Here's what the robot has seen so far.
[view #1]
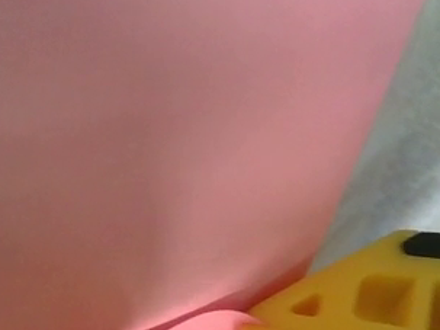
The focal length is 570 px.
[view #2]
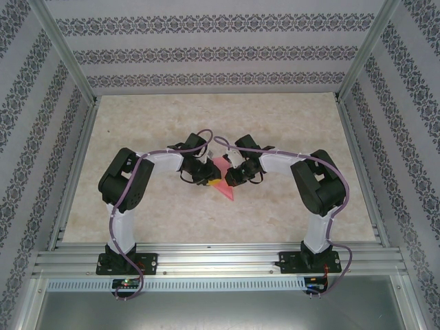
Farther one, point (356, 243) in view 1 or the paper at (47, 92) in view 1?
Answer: Point (356, 243) in view 1
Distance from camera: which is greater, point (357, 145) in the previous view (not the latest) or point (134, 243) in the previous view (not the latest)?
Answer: Point (357, 145) in the previous view (not the latest)
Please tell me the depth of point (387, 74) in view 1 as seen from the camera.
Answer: 121 millimetres
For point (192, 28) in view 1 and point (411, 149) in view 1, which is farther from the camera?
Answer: Point (411, 149) in view 1
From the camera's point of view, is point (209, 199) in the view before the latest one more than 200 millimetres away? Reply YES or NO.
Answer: NO
